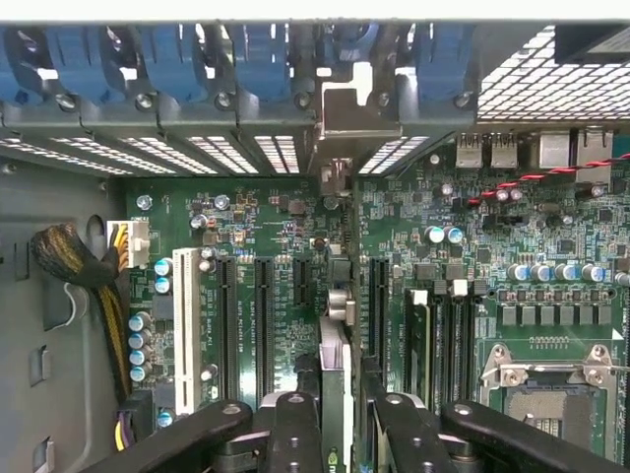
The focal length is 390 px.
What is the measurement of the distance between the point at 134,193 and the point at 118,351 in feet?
0.274

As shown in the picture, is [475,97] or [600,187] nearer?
[475,97]

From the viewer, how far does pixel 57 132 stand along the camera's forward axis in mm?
106

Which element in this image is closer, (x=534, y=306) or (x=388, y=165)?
(x=388, y=165)

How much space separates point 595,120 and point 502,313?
0.102 m

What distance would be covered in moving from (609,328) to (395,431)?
0.629 ft

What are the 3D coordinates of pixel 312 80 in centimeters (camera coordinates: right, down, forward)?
(0.0, -4.1, 9.9)

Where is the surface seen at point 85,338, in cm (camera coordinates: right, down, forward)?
(-10.9, 4.6, 18.3)

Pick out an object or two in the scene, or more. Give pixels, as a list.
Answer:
- gpu [339, 325]

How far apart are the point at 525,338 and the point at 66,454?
0.233m

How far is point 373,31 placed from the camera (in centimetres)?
8.6

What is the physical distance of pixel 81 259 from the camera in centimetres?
14.5

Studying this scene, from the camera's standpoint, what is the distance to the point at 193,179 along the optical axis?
0.682 ft

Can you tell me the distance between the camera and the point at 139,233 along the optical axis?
195mm

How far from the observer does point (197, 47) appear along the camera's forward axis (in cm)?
8.7

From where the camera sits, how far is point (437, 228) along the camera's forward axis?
0.662 ft

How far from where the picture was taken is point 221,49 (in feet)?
0.306
